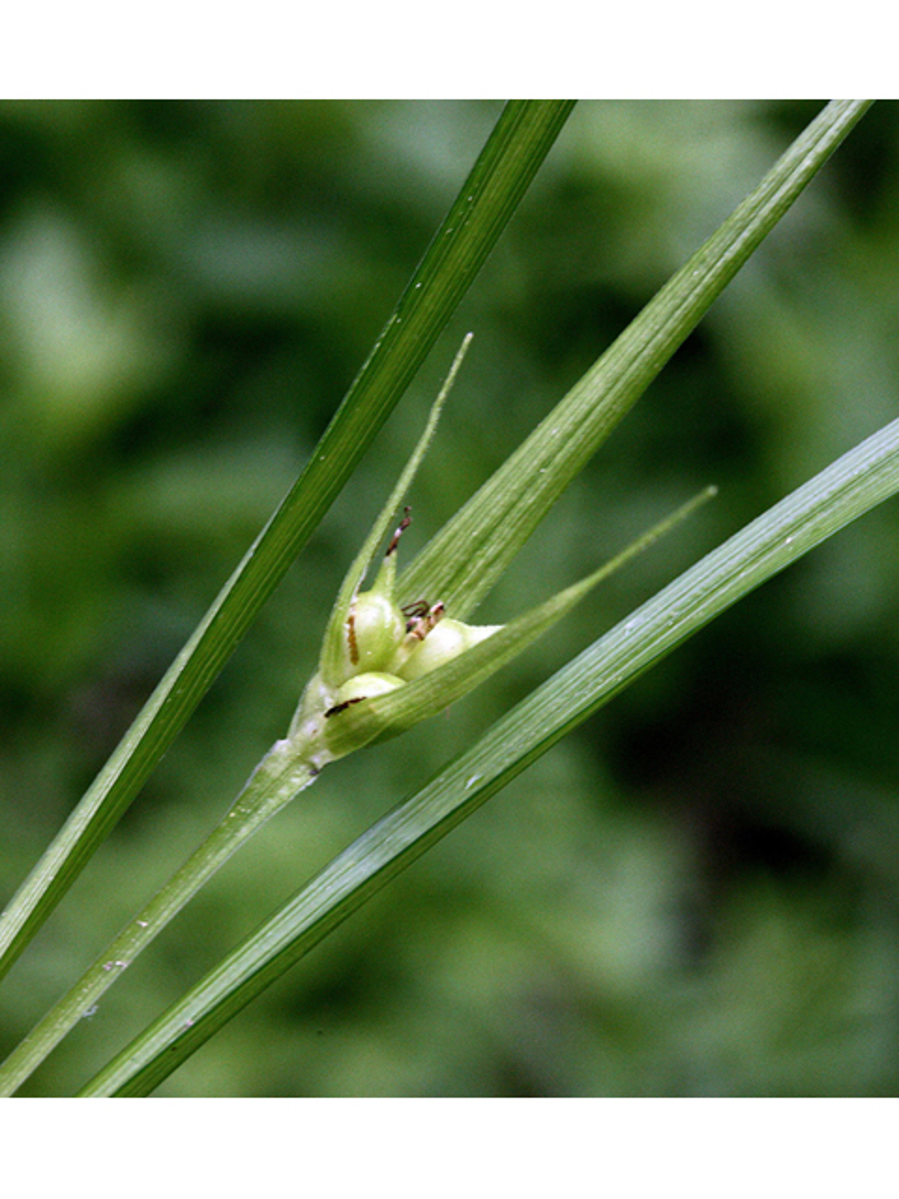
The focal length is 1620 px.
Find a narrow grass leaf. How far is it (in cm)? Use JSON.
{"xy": [609, 386], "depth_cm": 6.4}
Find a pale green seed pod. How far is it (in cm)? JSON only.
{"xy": [442, 647], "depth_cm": 6.6}
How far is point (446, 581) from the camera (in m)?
0.066
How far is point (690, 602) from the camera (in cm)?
6.5
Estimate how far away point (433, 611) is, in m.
0.066
